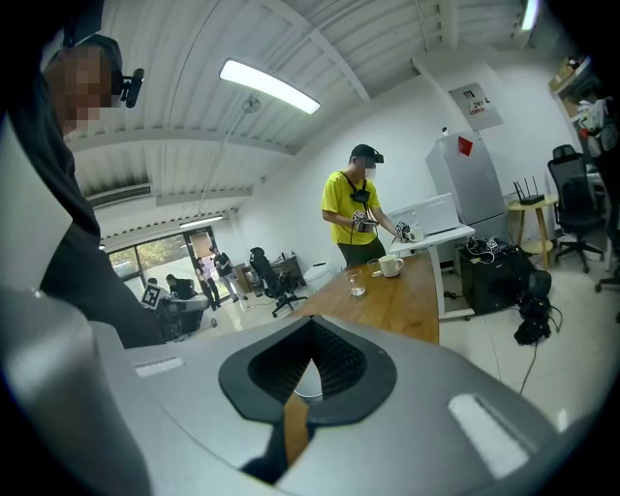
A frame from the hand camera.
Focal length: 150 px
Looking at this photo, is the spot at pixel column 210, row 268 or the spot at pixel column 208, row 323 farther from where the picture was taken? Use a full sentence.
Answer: Of the spot at pixel column 210, row 268 and the spot at pixel column 208, row 323, the one with the larger depth is the spot at pixel column 210, row 268.
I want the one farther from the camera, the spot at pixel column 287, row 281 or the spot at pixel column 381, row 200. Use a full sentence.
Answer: From the camera's viewpoint, the farther of the spot at pixel column 287, row 281 and the spot at pixel column 381, row 200 is the spot at pixel column 287, row 281.
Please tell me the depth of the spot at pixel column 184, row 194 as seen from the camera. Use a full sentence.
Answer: The spot at pixel column 184, row 194 is at a depth of 8.5 feet.
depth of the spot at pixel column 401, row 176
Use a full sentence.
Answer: The z-distance from the camera to the spot at pixel column 401, row 176 is 5.6 feet.
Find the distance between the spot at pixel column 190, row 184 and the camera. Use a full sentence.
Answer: Relative to the camera, the spot at pixel column 190, row 184 sits at a depth of 8.0 feet.
